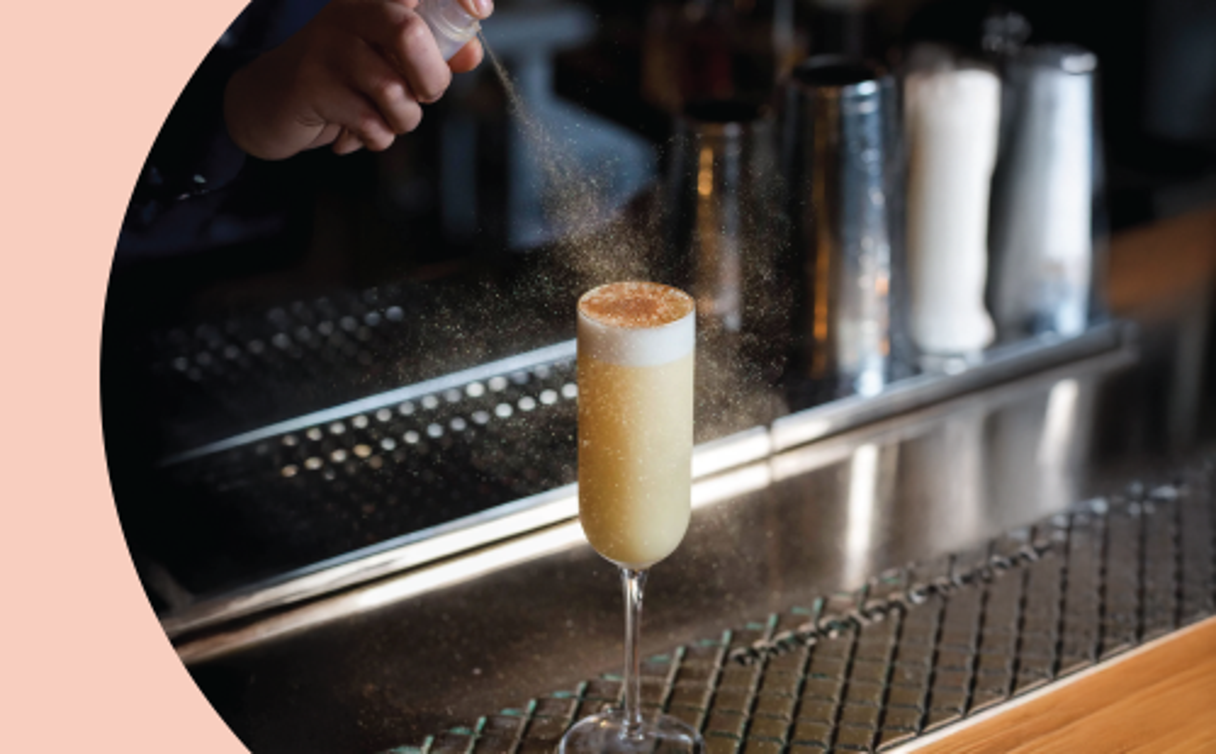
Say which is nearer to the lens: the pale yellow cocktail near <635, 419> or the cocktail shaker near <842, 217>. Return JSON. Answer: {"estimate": "pale yellow cocktail"}
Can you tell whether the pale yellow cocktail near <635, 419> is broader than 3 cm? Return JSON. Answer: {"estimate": true}
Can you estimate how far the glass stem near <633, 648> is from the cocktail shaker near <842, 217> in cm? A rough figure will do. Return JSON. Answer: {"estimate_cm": 33}
